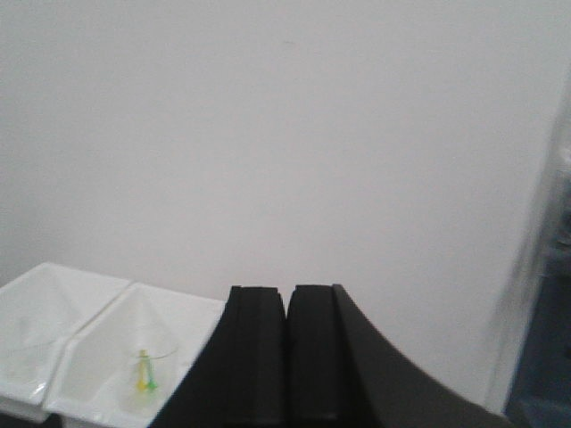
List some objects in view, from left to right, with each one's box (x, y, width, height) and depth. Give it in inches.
1. white plastic bin: [0, 263, 129, 160]; 28.0 in
2. white plastic bin: [45, 284, 179, 144]; 26.6 in
3. green and yellow object: [136, 350, 22, 41]; 24.2 in

